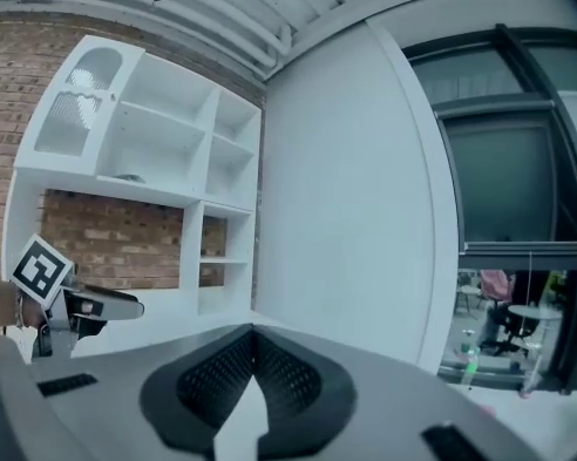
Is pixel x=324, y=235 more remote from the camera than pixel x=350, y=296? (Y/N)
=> Y
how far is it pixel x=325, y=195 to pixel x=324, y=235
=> Just about 21.8 centimetres.
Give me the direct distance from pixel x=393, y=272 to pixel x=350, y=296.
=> That's roughly 22.8 centimetres.
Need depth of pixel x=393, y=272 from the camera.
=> 70.3 centimetres.
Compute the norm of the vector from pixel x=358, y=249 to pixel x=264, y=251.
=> About 63.4 centimetres.
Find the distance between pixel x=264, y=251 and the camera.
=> It's 120.9 centimetres away.
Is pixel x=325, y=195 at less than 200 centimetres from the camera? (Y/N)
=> Y
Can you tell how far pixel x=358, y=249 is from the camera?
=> Around 81.6 centimetres.
